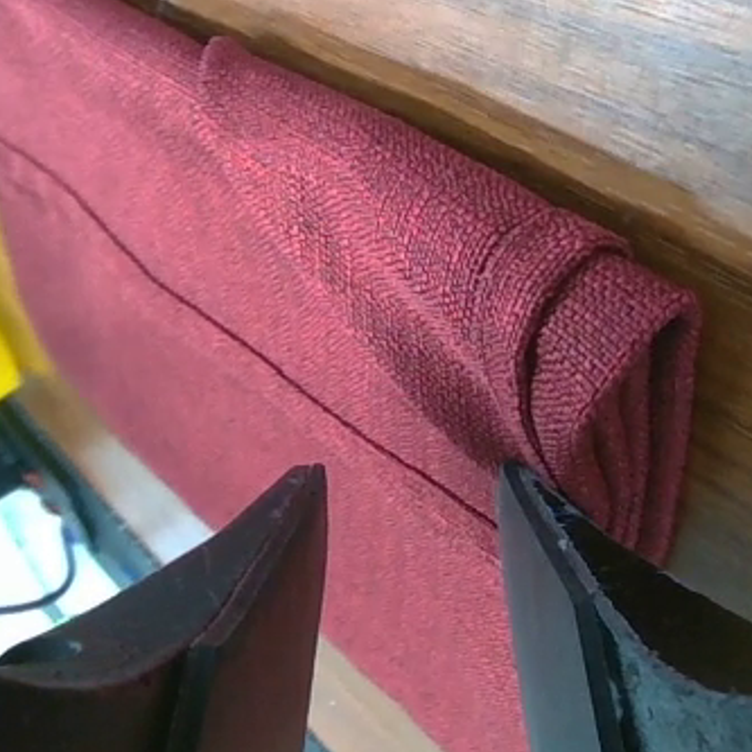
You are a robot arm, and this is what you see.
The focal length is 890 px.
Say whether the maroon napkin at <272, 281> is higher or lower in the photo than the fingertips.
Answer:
higher
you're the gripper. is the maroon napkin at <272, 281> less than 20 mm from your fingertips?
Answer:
nope
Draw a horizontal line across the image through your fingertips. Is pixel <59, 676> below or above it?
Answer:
below
